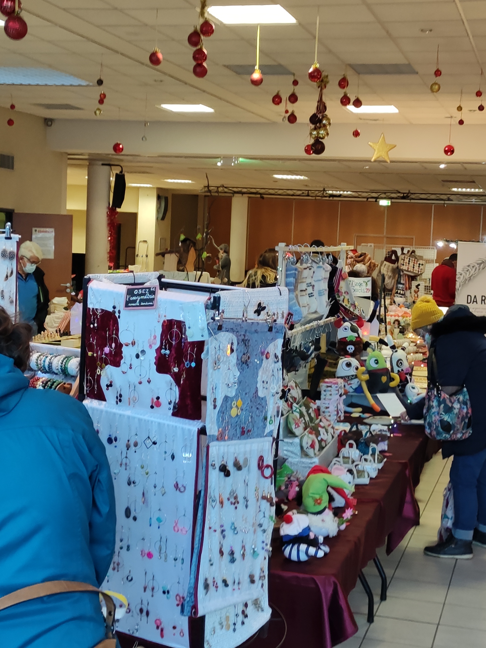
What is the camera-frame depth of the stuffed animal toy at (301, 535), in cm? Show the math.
Edges: (295, 510), (295, 561)
True size across the line of sight ≈ 17.9 cm
Apparent size = 561 - 510 = 51 px
Focal length ≈ 930 px
Depth = focal length × true size / apparent size = 930 × 17.9 / 51 = 326.4 cm
